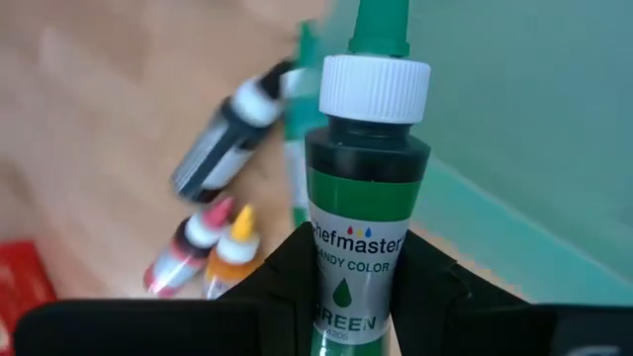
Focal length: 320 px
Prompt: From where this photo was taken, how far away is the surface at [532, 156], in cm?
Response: Depth: 15.7 cm.

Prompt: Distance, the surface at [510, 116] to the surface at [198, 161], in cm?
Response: Approximately 18.0 cm.

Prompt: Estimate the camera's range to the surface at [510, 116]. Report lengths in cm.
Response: I'd estimate 15.6 cm.

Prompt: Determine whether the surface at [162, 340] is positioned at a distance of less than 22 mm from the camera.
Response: nope

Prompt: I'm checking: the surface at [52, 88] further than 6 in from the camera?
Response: yep

